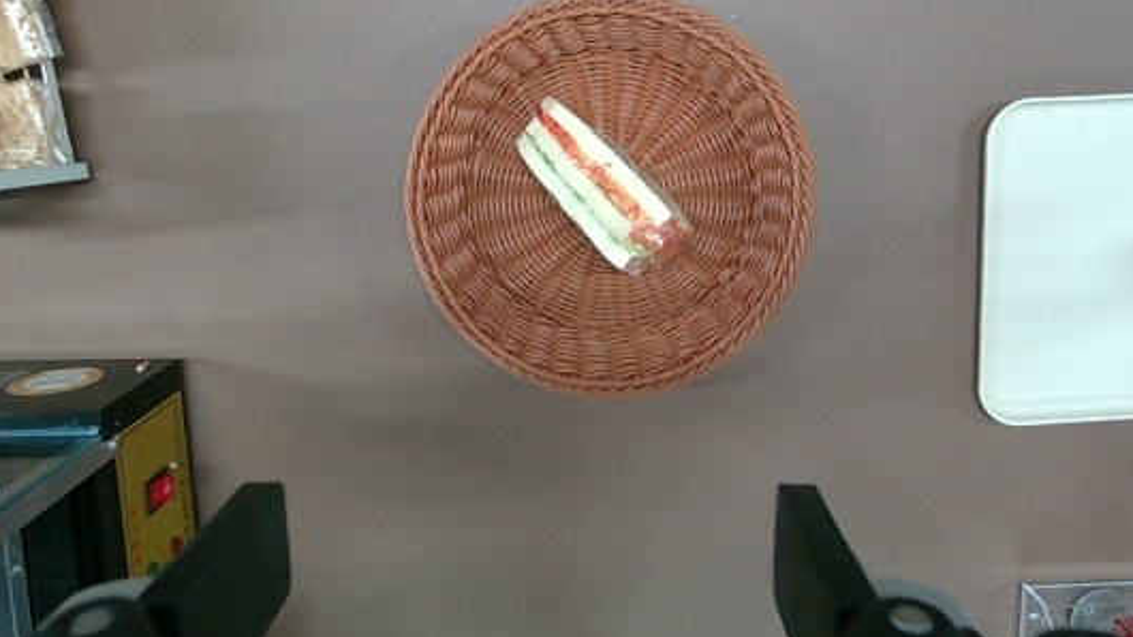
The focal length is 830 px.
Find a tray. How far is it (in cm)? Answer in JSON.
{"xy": [1108, 261], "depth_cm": 63.8}
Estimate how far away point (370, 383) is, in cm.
64.4
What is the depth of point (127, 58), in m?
0.599
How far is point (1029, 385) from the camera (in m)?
0.651
